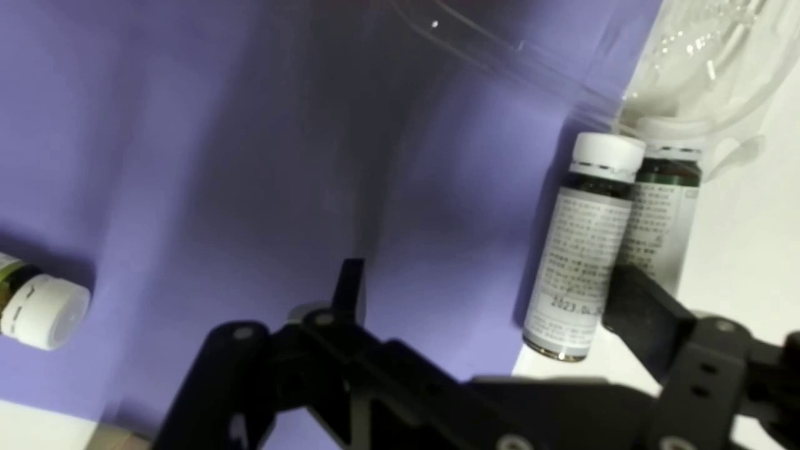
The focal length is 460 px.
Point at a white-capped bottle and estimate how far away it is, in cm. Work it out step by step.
Position in the image: (578, 263)
Edge pixels: (551, 357), (613, 134)
Span in the image = sqrt((613 - 551)^2 + (357 - 134)^2) = 231 px
Real span: about 8.1 cm
Depth = focal length * real span / span in the image = 460 * 8.1 / 231 = 16.1 cm
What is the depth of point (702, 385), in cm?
8.7
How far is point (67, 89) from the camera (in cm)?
15.1
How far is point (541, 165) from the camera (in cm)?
17.0
